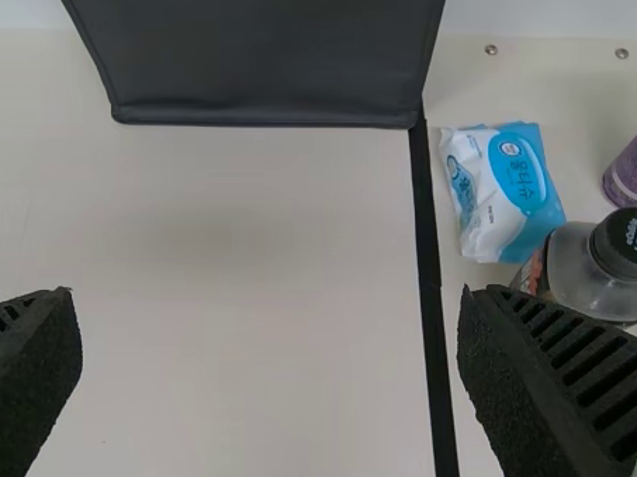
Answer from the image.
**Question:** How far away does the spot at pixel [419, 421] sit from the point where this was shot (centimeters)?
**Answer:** 41.7 centimeters

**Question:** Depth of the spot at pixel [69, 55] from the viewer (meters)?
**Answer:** 0.577 meters

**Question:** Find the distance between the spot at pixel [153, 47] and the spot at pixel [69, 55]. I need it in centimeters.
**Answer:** 16.5 centimeters

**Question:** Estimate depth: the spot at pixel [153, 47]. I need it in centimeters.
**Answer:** 46.9 centimeters

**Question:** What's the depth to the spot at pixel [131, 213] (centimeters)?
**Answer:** 49.3 centimeters

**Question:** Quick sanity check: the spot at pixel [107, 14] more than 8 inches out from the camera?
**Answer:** Yes

